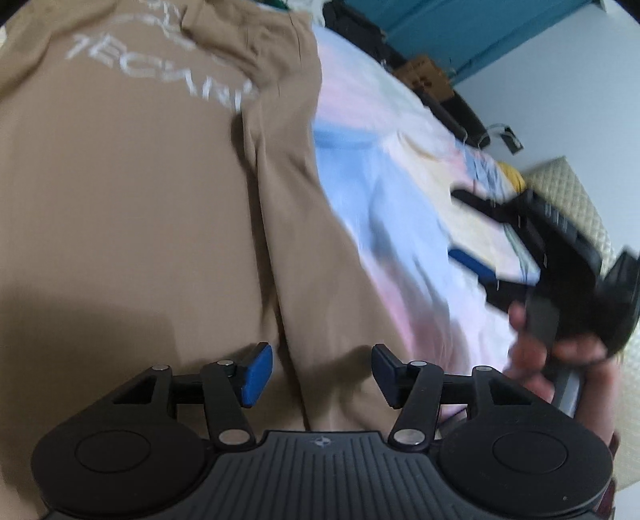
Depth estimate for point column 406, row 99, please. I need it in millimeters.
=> 670 mm from the camera.
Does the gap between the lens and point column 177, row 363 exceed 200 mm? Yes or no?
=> No
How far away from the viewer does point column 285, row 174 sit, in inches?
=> The camera is 8.4 in from point column 285, row 174.
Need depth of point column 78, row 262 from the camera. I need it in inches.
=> Looks like 4.3 in.
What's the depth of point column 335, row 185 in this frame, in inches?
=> Roughly 11.8 in.
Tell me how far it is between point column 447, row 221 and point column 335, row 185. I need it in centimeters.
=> approx 31.8 cm
